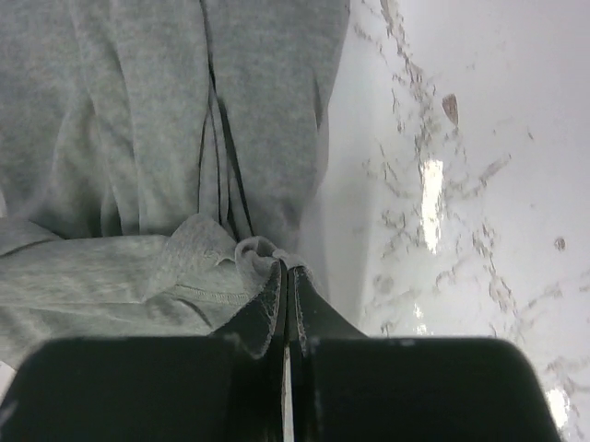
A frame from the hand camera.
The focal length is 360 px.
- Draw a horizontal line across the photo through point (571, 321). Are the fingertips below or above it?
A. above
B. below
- A
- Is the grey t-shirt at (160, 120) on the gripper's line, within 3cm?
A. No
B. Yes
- A
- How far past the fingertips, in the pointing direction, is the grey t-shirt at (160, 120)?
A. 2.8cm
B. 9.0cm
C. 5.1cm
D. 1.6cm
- B
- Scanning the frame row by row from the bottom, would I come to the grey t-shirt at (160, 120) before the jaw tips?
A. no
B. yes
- A
